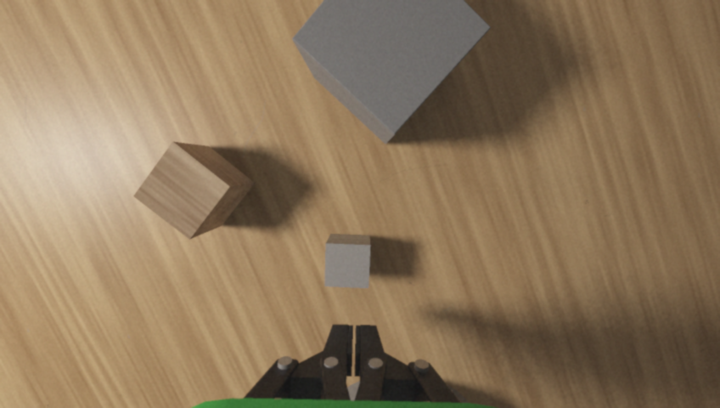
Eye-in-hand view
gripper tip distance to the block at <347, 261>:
3 cm
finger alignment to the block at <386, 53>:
1 cm right / 11 cm up
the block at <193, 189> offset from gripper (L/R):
7 cm left
